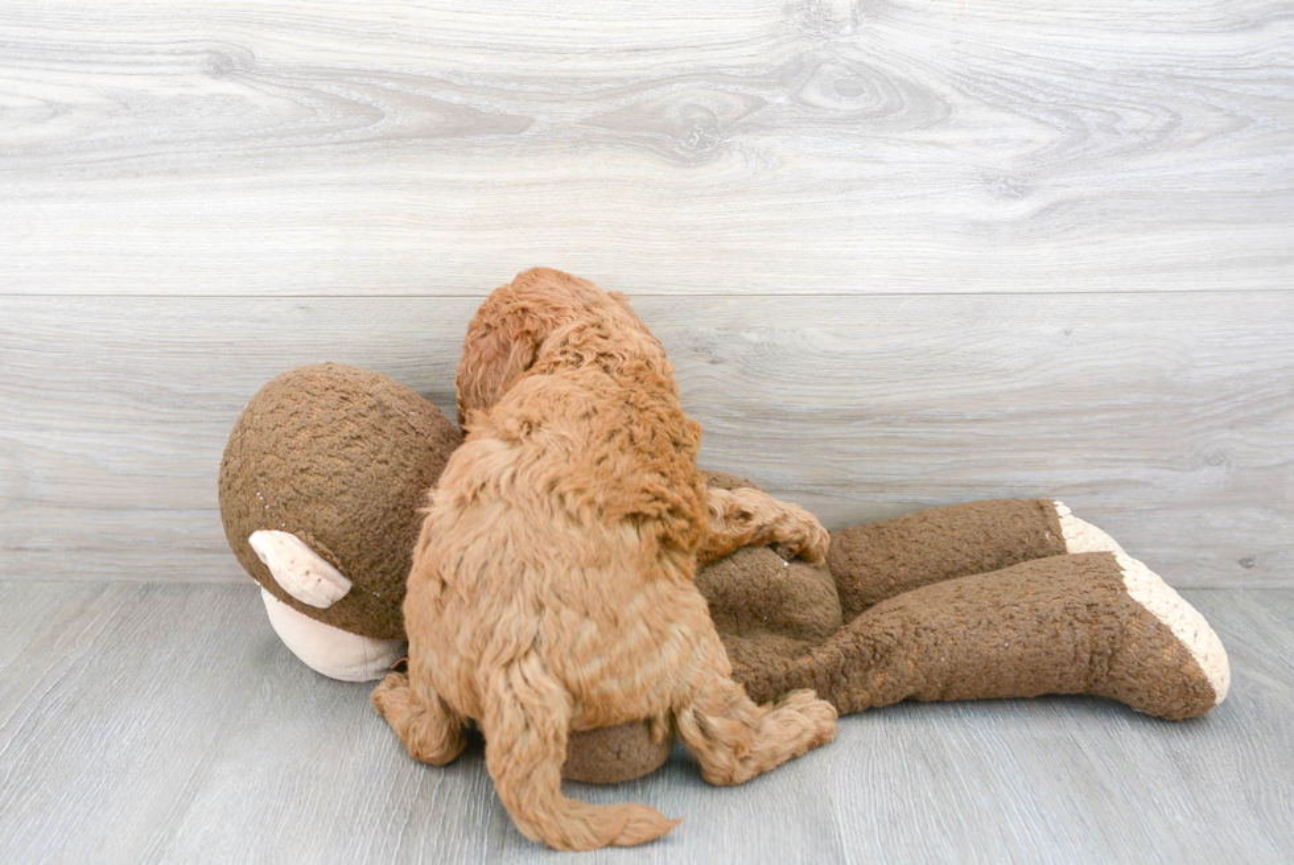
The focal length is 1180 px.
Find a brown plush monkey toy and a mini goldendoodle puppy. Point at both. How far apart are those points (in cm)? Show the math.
Brown plush monkey toy: pixel (767, 609), depth ≈ 71.6 cm
Mini goldendoodle puppy: pixel (582, 569), depth ≈ 59.7 cm
Gap in the image plane ≈ 11.2 cm
Depth gap = 71.6 − 59.7 = 11.9 cm
Straight-line distance = √(gap in the image plane² + depth gap²) = √(11.2² + 11.9²) = 16.3 cm
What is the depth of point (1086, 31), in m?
0.754
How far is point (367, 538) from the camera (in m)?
0.682
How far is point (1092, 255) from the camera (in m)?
0.787
